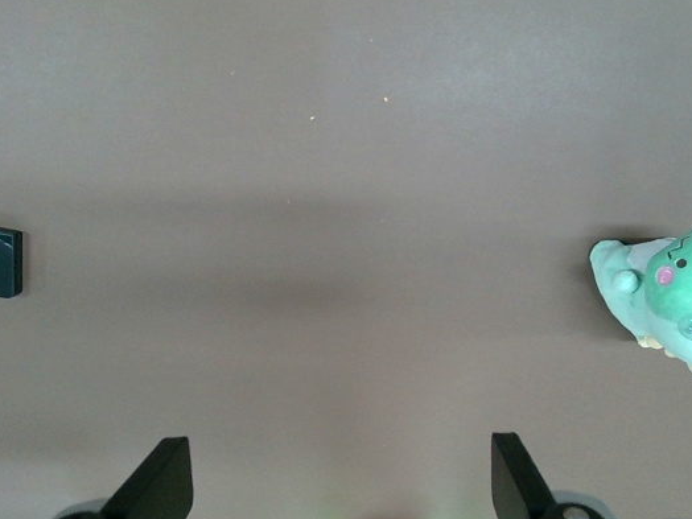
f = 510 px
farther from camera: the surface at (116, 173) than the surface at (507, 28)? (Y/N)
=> Y
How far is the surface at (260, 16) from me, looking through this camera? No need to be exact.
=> Roughly 54 centimetres from the viewpoint.
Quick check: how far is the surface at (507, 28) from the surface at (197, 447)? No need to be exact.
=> I'd say 63 centimetres.
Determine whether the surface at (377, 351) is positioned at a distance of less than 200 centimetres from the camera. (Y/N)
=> Y
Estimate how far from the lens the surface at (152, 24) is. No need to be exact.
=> 56 centimetres from the camera.
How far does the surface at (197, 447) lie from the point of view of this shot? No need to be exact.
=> About 69 centimetres from the camera.
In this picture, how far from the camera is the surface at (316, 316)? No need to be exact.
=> I'd say 62 centimetres.
